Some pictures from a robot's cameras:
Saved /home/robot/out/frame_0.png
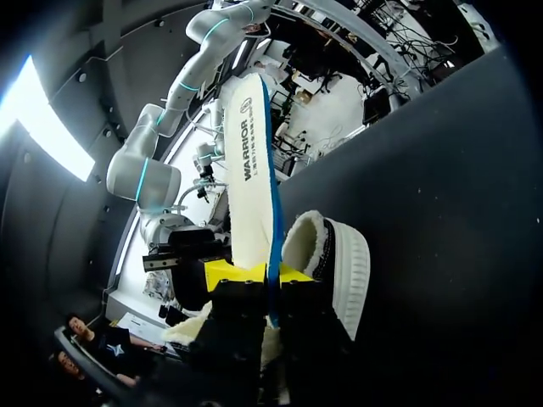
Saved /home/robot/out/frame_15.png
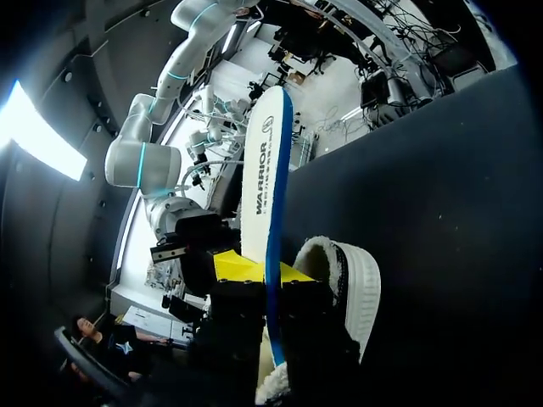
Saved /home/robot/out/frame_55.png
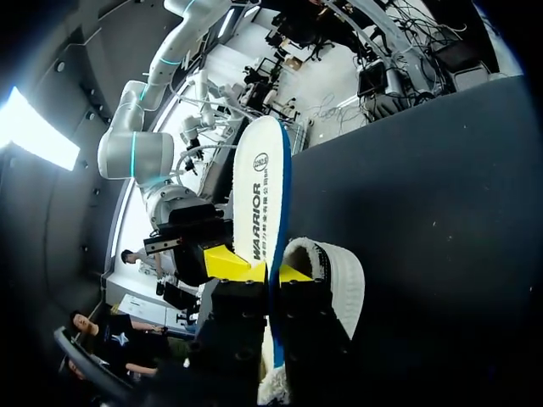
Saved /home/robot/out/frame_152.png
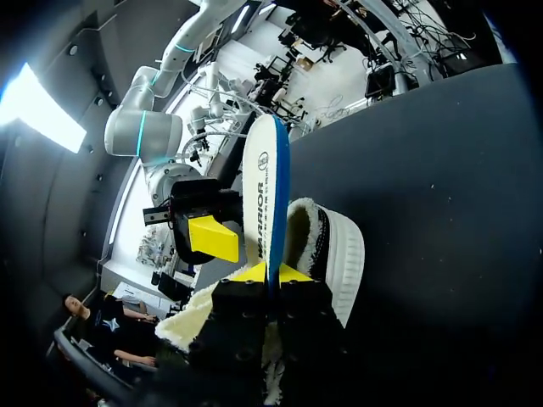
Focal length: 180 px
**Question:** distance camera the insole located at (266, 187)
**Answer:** 106 mm, roughly.

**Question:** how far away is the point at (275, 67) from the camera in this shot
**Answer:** Somewhere near 4409 mm.

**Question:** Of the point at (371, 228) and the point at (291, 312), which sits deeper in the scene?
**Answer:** Looks like the point at (371, 228).

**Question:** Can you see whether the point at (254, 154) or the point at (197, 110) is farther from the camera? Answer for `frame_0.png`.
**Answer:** The point at (197, 110) is farther.

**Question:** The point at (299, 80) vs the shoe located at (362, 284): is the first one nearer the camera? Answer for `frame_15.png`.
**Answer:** No.

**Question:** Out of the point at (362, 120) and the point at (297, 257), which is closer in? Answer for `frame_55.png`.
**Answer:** The point at (297, 257) is the nearer one.

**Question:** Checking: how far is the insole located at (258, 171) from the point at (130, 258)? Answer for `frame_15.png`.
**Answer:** I get 4808 mm.

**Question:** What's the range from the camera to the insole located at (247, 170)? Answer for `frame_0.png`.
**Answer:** Looks like 127 mm.

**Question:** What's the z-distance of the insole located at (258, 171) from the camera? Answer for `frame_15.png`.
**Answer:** Roughly 116 mm from the viewpoint.

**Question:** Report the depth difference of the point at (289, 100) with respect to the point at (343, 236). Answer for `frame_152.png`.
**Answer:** Around 3063 mm deeper.

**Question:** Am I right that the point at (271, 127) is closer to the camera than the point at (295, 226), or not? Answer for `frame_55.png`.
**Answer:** Yes.

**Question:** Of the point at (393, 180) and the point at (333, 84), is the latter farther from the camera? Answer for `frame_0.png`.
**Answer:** Yes.

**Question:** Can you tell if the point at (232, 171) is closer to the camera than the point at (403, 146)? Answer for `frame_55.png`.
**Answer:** No.

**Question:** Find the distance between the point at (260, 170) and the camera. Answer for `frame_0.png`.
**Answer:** 116 mm from the camera.

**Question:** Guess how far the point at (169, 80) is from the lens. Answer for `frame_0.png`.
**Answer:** Approximately 2899 mm.

